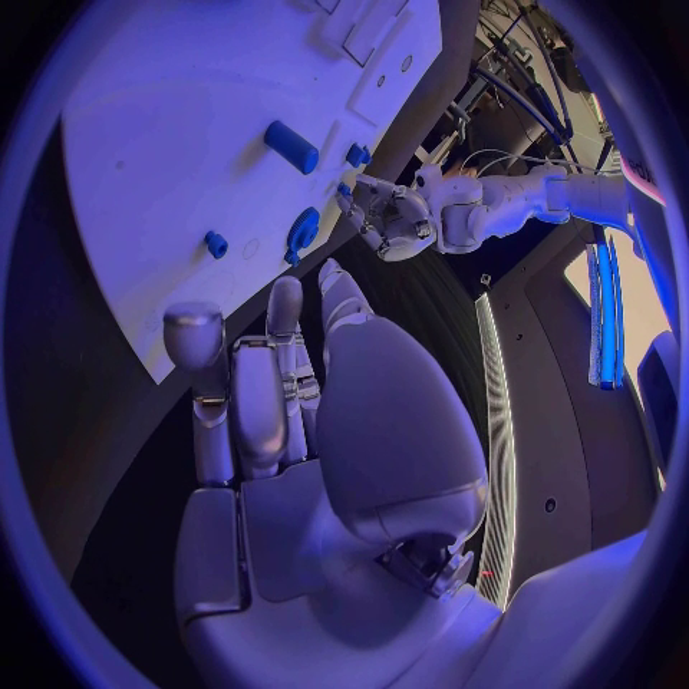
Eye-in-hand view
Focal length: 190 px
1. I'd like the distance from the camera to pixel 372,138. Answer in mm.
Pixel 372,138 sits about 229 millimetres away.
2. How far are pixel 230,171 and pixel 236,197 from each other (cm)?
roughly 2.2 centimetres
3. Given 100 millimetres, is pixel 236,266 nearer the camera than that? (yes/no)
no
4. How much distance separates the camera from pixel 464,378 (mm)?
1649 millimetres.
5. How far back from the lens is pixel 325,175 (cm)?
21.2 centimetres, roughly.
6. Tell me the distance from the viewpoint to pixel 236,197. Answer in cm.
Close to 11.6 centimetres.
